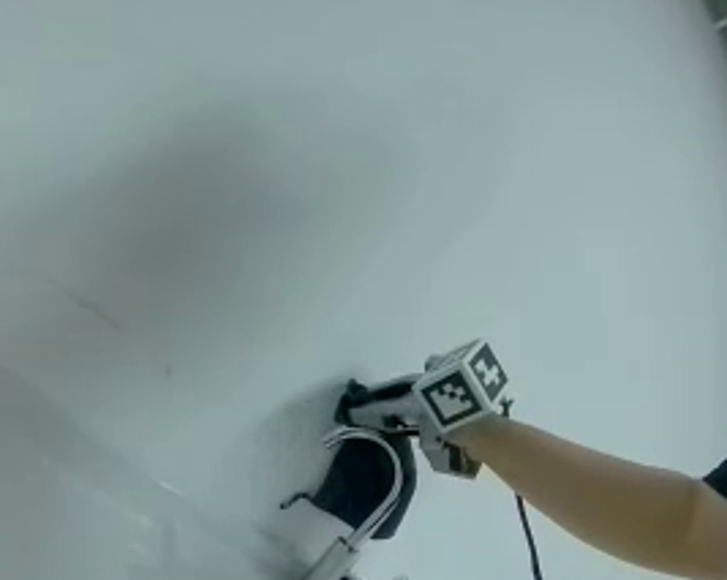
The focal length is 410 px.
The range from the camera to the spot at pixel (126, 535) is 0.36 m.
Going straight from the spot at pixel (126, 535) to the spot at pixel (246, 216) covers 0.41 m.
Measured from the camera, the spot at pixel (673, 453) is 1.01 m away.
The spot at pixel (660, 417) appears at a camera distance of 0.95 m.
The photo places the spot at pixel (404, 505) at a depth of 0.53 m.
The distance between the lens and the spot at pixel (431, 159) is 0.62 m.
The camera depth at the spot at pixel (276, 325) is 0.52 m.
